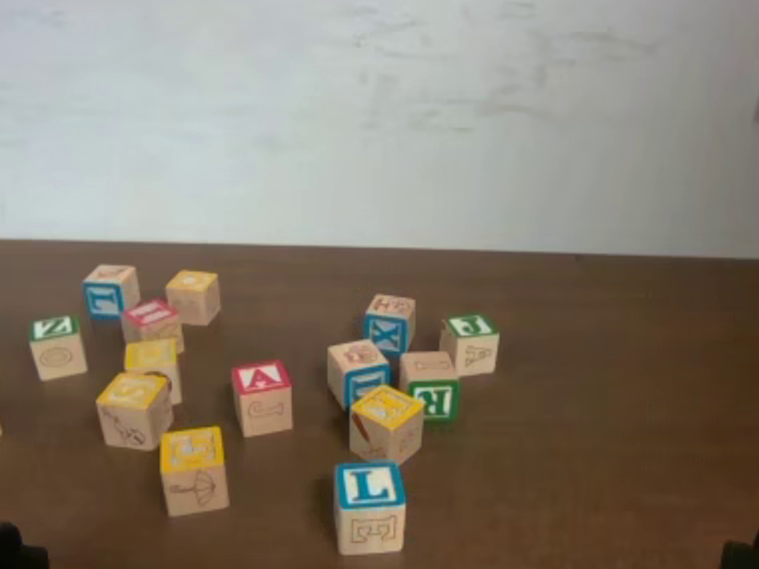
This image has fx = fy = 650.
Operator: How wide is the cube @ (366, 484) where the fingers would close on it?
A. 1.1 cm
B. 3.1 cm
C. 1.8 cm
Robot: B
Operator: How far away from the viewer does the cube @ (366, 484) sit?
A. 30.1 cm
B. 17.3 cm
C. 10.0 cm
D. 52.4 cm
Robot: A
